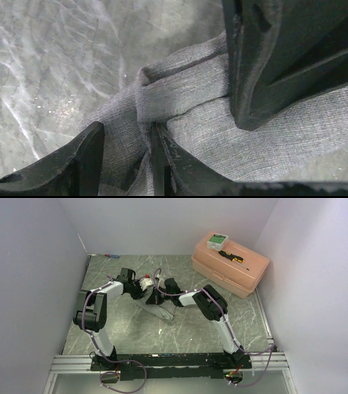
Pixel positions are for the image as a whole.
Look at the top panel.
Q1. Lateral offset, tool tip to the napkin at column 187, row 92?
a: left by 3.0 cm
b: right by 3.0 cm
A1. b: right by 3.0 cm

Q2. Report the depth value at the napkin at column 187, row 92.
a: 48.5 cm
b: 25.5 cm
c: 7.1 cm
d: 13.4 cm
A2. d: 13.4 cm

